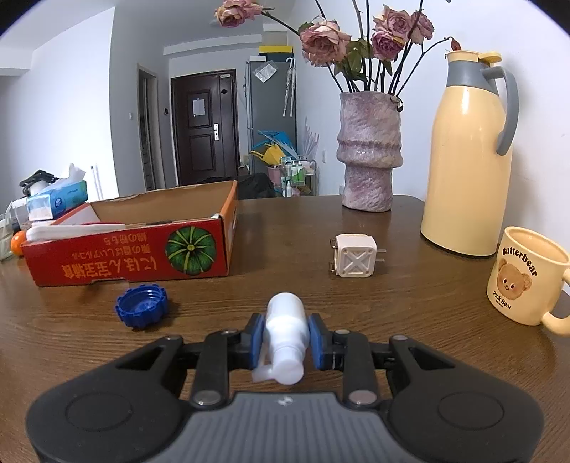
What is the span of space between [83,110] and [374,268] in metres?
3.14

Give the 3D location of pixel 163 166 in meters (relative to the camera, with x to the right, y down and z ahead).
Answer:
(-1.974, -1.462, 3.774)

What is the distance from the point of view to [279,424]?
4.8 centimetres

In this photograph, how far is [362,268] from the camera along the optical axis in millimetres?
286

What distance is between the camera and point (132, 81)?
2336mm

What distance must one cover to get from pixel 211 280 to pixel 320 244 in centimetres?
16.3

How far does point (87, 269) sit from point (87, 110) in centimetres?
287.7

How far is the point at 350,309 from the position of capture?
0.24 m

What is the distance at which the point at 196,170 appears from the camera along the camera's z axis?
4.41 meters

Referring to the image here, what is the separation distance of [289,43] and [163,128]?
2.39m

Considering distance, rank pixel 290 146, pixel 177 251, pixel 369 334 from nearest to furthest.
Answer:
pixel 369 334, pixel 177 251, pixel 290 146

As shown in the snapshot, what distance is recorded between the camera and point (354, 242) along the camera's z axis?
0.926 ft

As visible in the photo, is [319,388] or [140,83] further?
[140,83]

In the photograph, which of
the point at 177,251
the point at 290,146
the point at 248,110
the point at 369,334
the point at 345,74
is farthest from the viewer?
the point at 248,110

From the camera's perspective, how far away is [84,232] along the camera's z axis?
290 millimetres

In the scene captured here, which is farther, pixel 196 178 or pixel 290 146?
pixel 196 178

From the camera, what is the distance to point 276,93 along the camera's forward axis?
2.57 metres

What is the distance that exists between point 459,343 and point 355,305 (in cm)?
10.8

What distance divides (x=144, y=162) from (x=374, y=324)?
12.491 ft

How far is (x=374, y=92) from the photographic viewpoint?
39.4 centimetres

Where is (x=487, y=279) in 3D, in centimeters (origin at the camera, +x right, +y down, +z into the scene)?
(26.2, 2.9, 27.1)

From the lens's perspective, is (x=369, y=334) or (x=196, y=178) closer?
(x=369, y=334)

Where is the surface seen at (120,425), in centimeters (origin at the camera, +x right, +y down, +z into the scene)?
(-3.5, 3.6, 4.0)
